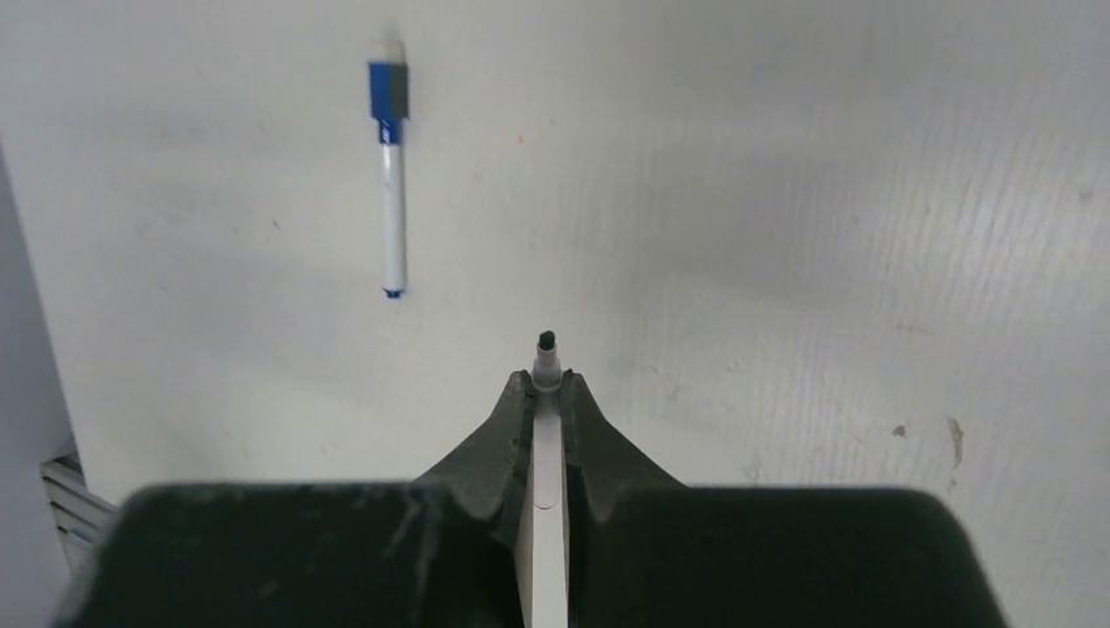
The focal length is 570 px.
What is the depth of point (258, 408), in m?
0.352
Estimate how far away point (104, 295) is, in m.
0.400
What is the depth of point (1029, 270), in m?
0.164
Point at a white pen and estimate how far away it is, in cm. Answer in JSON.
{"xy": [386, 68], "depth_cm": 23.2}
